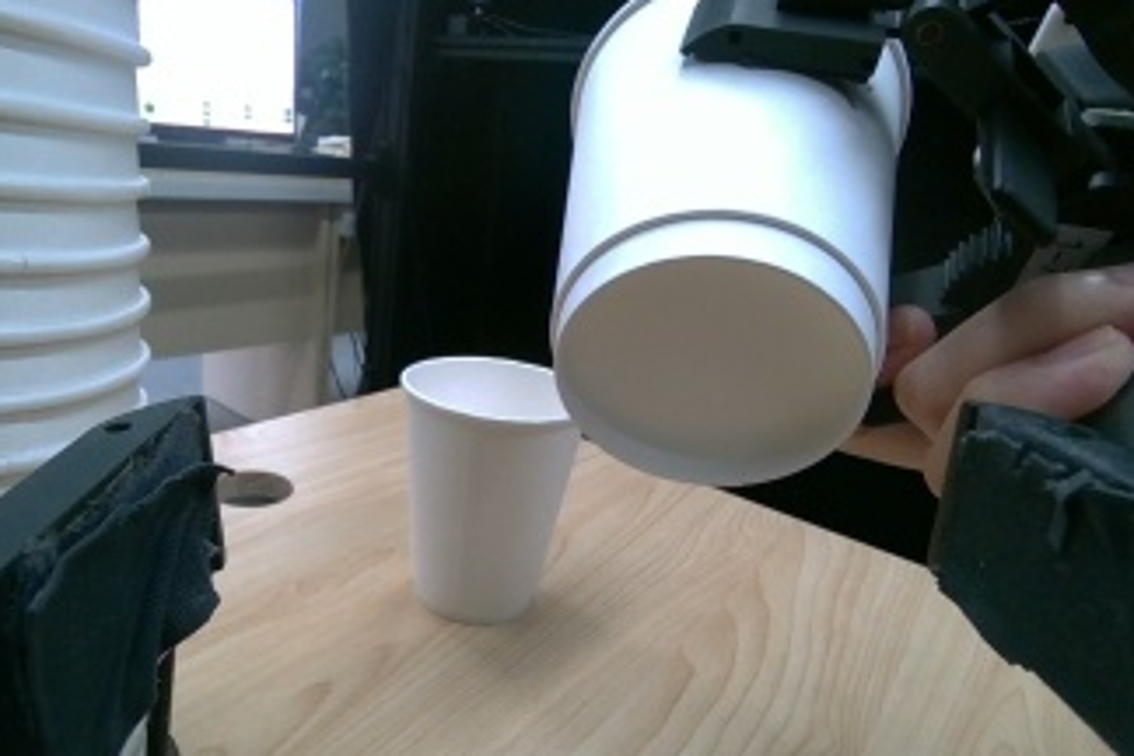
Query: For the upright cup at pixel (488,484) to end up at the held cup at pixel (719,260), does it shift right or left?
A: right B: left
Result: A
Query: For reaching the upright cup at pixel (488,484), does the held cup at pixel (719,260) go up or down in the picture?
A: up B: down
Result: B
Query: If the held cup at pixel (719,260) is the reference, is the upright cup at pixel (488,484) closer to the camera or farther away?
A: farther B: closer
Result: A
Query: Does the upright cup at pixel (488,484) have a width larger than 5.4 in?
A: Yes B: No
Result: B
